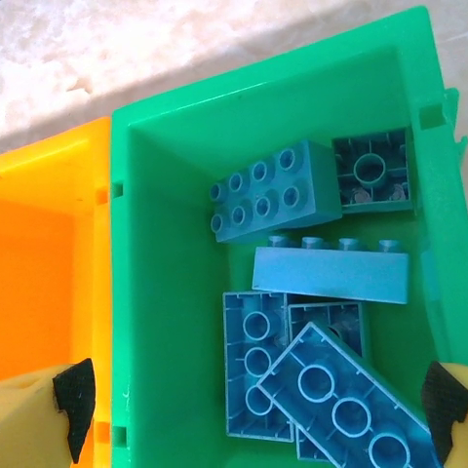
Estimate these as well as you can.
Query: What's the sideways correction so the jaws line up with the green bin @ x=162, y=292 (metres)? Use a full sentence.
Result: To be in line with the green bin @ x=162, y=292, the fingertips should slide 0.038 m to the left.
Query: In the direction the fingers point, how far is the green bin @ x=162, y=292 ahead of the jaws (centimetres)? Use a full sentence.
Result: The fingertips would draw level with the green bin @ x=162, y=292 after a forward move of 6.4 cm.
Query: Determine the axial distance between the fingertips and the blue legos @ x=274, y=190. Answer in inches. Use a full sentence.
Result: The forward offset of the blue legos @ x=274, y=190 from the gripper's fingertips along the approach axis is 3.7 in.
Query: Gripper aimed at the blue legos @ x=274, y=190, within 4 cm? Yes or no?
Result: yes
